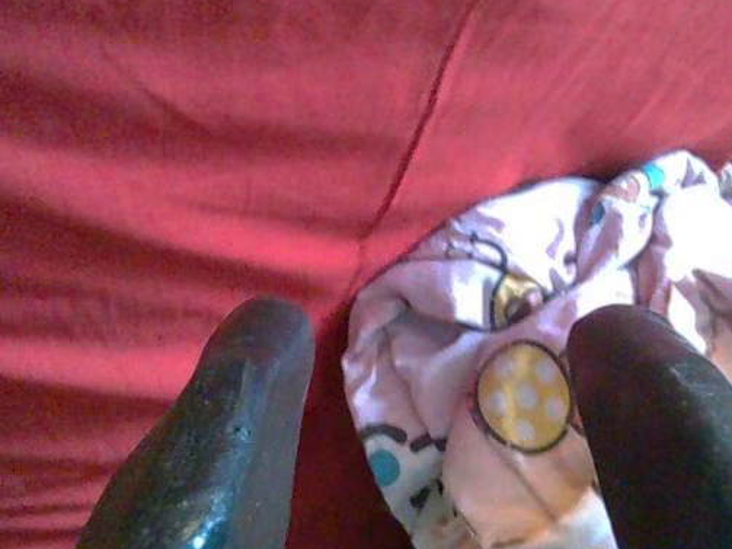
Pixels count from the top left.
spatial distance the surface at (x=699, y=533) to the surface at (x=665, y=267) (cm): 37.8
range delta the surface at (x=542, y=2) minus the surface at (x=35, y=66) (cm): 8.2
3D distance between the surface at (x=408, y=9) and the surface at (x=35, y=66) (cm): 11.4
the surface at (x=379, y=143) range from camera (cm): 25.5
